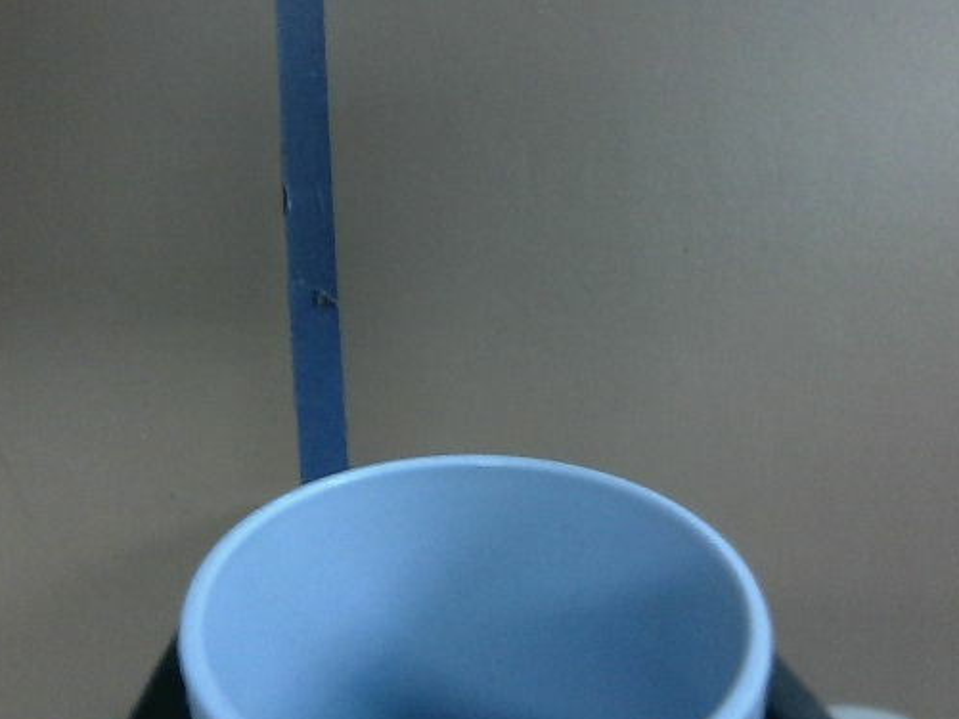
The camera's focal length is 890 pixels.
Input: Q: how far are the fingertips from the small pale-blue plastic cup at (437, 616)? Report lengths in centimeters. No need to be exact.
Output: around 2 cm
